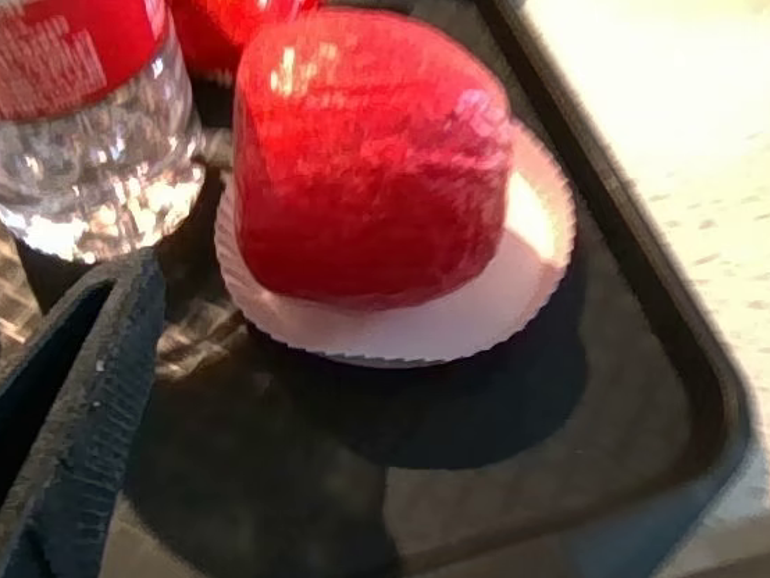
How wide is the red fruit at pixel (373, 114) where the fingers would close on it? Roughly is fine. 0.07 m.
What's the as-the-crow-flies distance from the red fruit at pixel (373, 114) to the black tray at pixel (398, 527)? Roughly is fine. 0.10 m.
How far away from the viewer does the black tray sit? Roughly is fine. 0.23 m.
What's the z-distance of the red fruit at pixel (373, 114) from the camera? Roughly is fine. 0.21 m.
